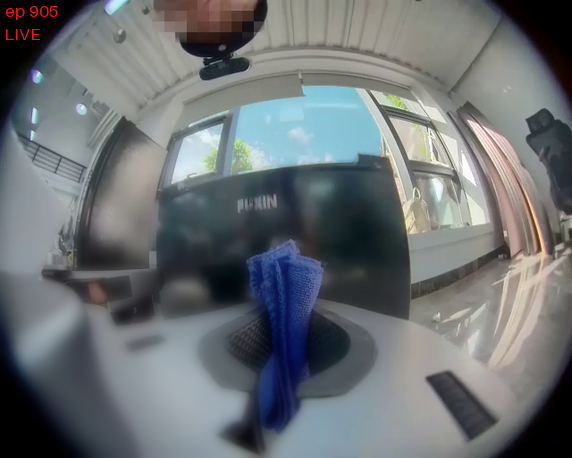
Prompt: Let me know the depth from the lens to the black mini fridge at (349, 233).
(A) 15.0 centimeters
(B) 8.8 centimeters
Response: (A)

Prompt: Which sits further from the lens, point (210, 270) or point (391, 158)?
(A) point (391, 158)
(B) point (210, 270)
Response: (A)

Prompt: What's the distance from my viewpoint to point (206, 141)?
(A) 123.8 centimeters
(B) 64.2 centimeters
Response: (A)

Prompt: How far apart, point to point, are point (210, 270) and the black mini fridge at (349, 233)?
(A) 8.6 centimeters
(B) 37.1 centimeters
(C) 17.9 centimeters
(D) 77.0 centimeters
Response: (C)

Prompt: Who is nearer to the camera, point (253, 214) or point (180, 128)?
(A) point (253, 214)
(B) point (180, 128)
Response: (A)

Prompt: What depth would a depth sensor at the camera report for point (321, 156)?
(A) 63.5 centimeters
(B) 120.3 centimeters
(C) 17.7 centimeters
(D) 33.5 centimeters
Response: (B)

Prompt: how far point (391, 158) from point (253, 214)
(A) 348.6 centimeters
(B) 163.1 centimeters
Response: (B)

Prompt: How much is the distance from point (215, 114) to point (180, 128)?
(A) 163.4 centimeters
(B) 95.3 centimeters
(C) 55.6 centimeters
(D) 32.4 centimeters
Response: (C)

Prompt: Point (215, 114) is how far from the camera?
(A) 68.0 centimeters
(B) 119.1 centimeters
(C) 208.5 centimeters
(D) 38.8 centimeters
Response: (B)

